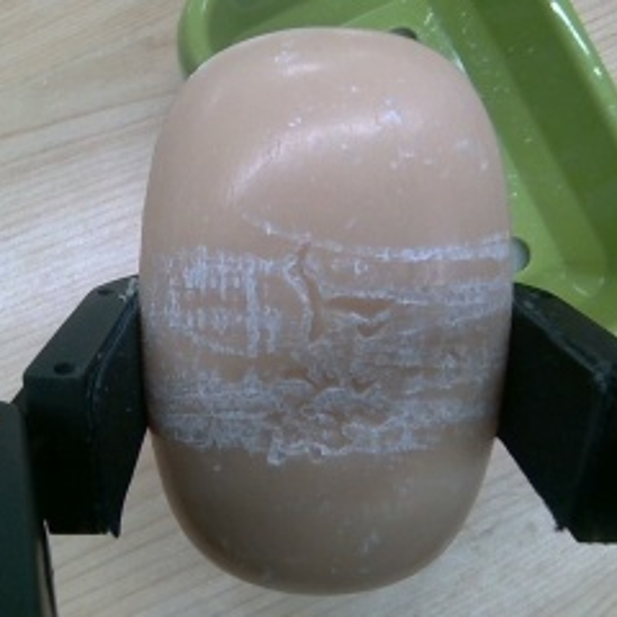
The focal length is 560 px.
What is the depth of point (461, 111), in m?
0.07
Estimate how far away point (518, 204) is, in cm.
15.6
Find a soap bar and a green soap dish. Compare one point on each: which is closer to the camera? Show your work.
Soap bar: pixel (325, 271), depth ≈ 6.4 cm
Green soap dish: pixel (602, 235), depth ≈ 14.9 cm
Comparison: 6.4 < 14.9
Answer: soap bar
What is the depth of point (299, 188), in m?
0.06
